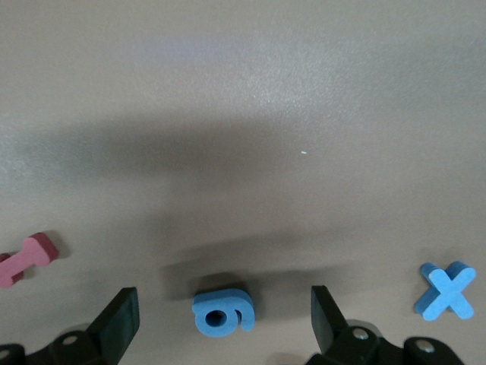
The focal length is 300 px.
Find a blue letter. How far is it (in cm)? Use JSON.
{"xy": [223, 312], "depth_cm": 15.7}
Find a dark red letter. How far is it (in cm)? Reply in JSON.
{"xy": [23, 258], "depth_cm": 14.9}
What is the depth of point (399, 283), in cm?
16.6
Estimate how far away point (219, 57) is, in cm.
14.0
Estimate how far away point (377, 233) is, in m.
0.16
